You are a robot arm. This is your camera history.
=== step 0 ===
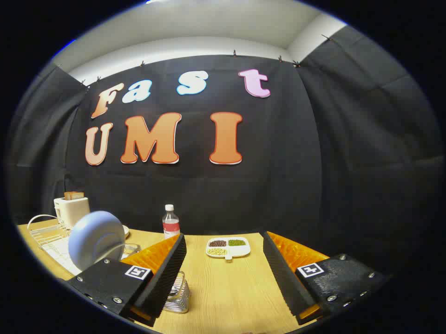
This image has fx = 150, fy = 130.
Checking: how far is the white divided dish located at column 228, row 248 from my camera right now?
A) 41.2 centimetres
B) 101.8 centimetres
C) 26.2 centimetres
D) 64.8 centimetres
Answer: A)
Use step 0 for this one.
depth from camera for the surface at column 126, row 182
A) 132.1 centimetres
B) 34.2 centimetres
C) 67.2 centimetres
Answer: C)
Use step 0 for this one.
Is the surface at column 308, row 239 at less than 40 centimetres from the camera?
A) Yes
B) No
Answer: B)
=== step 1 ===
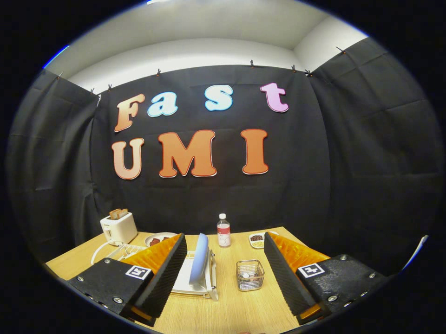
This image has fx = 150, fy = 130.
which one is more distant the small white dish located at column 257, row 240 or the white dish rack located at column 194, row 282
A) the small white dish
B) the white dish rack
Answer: A)
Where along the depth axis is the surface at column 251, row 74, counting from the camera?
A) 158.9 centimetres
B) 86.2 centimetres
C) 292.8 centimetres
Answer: B)
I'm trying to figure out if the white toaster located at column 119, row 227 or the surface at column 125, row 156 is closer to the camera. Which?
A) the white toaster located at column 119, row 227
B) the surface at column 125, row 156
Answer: A)
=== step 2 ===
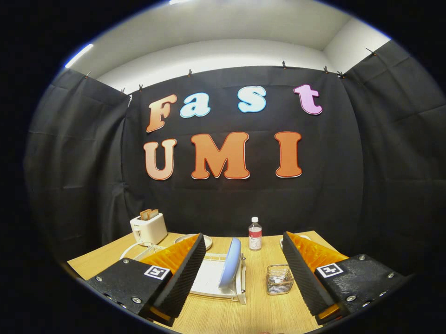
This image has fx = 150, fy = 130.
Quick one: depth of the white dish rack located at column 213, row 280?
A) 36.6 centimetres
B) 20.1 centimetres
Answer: A)
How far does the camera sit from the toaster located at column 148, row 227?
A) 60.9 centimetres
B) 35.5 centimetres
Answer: A)
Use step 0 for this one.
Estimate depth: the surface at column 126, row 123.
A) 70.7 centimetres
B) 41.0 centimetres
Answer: A)
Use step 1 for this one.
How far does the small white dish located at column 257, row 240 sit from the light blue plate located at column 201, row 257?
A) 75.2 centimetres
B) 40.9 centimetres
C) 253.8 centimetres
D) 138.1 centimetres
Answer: B)
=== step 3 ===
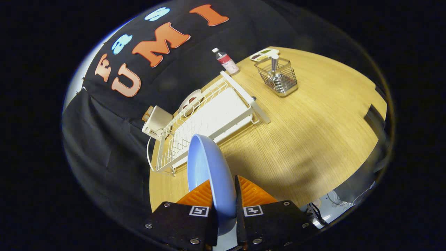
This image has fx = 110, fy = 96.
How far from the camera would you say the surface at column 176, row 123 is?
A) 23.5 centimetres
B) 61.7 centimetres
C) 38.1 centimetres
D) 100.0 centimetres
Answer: B)
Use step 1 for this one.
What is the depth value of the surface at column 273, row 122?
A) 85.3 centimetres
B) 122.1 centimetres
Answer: A)
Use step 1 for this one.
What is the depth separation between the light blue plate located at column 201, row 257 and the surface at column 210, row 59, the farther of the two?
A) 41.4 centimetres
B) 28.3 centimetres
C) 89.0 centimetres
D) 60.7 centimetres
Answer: D)
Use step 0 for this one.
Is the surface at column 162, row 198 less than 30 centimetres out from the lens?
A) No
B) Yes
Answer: A)
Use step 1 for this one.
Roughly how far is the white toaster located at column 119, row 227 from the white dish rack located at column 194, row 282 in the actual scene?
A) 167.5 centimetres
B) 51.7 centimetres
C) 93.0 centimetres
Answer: B)
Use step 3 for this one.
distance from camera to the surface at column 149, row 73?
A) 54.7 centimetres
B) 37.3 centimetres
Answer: A)
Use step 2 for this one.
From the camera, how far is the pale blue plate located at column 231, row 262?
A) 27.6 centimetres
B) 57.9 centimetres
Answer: A)
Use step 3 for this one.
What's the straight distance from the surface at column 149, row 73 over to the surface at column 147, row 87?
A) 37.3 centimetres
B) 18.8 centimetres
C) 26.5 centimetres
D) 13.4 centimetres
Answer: D)
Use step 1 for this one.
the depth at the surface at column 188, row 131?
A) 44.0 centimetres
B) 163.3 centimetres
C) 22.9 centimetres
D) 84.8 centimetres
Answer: D)
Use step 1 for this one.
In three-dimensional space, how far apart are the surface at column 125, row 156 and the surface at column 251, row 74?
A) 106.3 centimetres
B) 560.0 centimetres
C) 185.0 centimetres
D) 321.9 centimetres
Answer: A)
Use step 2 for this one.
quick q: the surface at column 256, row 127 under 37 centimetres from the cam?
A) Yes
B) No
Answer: B)
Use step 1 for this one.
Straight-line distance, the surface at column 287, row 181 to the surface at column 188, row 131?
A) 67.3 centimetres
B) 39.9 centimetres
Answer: A)
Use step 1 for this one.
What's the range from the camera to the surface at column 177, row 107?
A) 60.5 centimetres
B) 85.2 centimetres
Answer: B)
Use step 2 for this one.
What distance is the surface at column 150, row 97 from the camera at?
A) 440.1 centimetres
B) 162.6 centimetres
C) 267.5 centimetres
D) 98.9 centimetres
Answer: D)
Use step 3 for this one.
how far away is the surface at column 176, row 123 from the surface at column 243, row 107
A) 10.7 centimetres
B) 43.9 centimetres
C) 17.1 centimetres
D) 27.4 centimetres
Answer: B)
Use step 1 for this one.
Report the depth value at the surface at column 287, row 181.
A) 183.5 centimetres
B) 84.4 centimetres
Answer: B)
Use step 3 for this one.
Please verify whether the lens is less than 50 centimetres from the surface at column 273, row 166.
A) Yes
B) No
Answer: A)
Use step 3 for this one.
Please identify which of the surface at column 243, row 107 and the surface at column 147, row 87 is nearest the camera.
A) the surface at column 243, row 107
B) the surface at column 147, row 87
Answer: A)
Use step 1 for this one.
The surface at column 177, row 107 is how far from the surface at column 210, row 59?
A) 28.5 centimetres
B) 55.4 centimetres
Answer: B)
